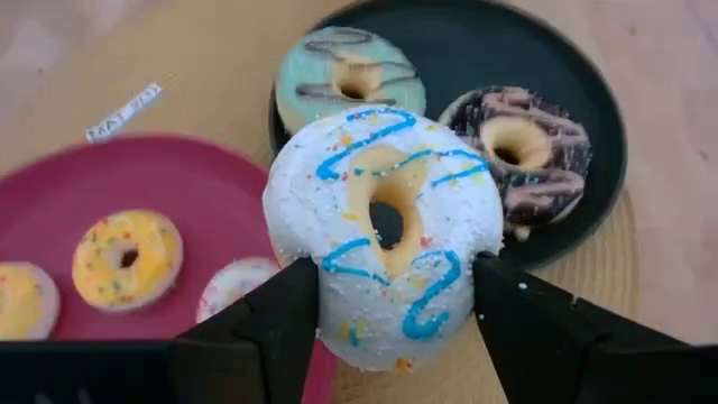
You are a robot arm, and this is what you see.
Prompt: Give me the range from the camera to the yellow donut at (125, 258). [centimeters] Tell me briefly.
Response: About 19.0 centimetres.

Prompt: In this image, is the mint donut at (349, 73) over 8.2 centimetres away from the camera?
Response: Yep

Prompt: which is nearer, the chocolate donut at (518, 146) or pixel (564, 299)
Answer in a sentence.
Response: I'd say pixel (564, 299).

Prompt: What depth does the camera see pixel (290, 258) at? [centimeters] Tell me briefly.
Response: Looks like 9.9 centimetres.

